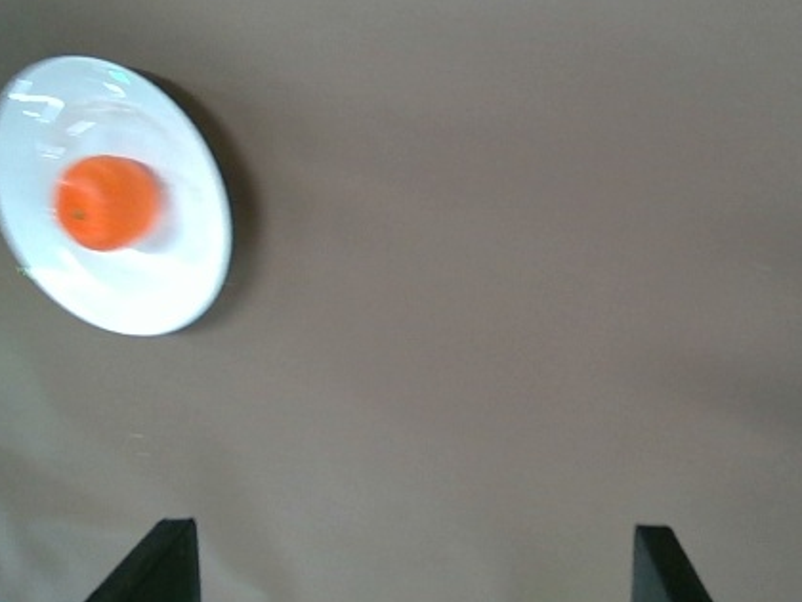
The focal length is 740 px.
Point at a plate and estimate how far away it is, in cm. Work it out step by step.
Pixel: (73, 107)
Edge pixels: (44, 61), (172, 328)
Apparent size = √((172 − 44)² + (328 − 61)²) = 296 px
Real size ≈ 22.4 cm
Distance from the camera = focal length × real size ÷ apparent size = 740 × 22.4 ÷ 296 = 56.0 cm
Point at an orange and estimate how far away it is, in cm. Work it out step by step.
Pixel: (107, 197)
Edge pixels: (107, 155), (107, 249)
Apparent size = 249 − 155 = 94 px
Real size ≈ 7.1 cm
Distance from the camera = focal length × real size ÷ apparent size = 740 × 7.1 ÷ 94 = 55.9 cm
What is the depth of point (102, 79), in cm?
54.5
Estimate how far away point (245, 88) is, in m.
0.549
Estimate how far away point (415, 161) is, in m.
0.529
